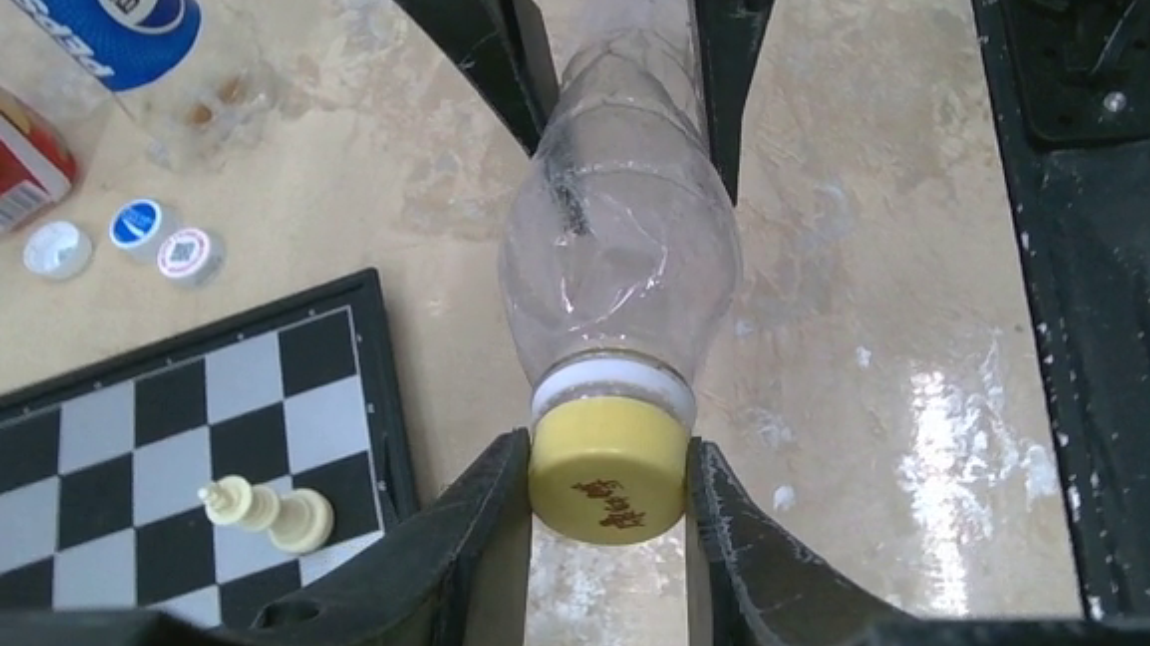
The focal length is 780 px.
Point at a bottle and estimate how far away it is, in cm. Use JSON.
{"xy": [622, 244], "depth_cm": 15.5}
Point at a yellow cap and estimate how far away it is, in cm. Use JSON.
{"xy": [608, 453], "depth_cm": 13.0}
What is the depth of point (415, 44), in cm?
44.3
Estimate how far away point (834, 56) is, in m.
0.399
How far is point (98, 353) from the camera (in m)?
0.389
